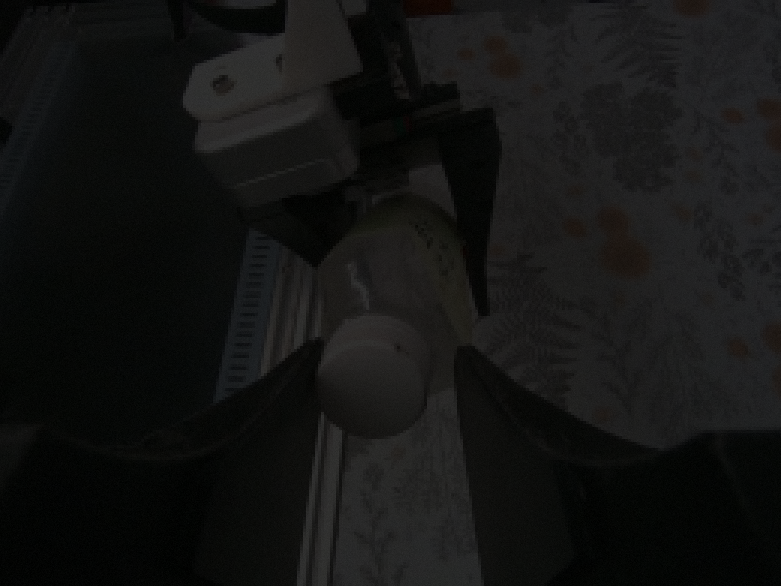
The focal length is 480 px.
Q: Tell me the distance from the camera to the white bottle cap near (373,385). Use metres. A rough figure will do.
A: 0.12
